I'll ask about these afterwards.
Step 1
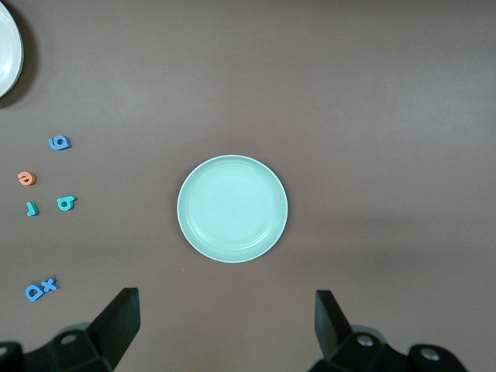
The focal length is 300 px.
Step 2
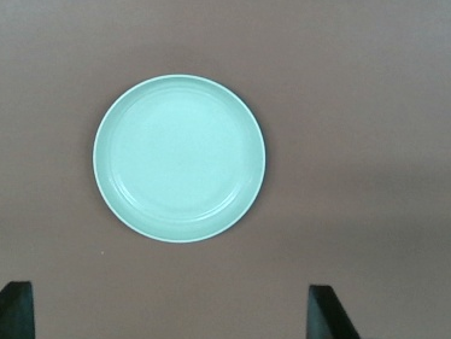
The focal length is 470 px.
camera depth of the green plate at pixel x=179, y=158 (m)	0.560
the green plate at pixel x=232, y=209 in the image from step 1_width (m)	0.201
